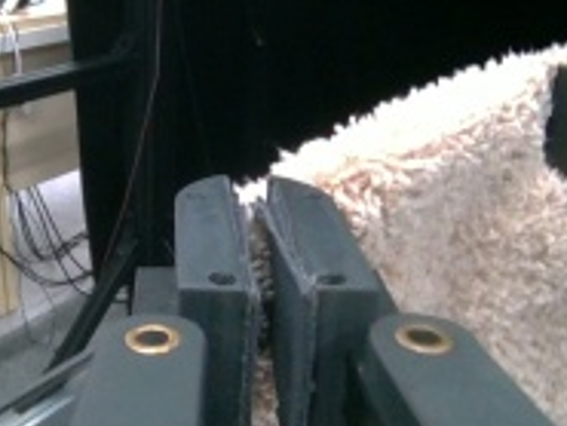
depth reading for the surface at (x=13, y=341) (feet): 5.0
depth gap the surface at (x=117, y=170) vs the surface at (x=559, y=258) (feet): 4.0
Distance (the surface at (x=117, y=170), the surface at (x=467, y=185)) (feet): 4.3
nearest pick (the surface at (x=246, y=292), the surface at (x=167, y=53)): surface at (x=246, y=292)
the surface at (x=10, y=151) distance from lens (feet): 4.9
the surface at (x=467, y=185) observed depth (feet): 0.5
